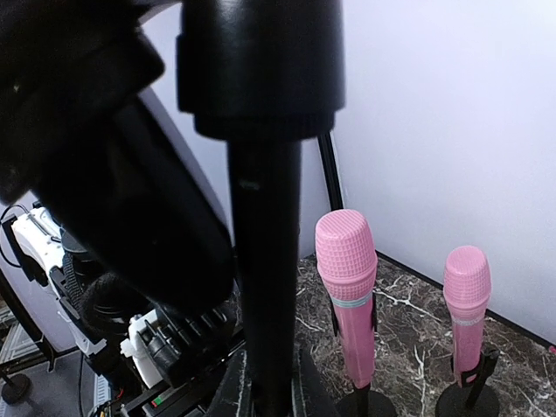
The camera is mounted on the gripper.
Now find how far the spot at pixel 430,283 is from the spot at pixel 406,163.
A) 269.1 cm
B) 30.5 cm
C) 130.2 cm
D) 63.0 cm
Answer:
B
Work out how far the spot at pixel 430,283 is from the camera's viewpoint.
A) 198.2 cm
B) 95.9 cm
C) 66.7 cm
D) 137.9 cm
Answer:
C
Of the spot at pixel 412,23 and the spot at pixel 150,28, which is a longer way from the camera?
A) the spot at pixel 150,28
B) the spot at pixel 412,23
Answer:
A
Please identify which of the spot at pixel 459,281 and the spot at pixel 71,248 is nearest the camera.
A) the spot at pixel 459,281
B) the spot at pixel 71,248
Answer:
B
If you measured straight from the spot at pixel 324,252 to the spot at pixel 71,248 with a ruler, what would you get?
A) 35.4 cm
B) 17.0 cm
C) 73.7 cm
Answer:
B
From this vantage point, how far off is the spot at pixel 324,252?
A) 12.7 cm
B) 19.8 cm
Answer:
B
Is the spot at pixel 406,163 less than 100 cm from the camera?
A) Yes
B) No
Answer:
A
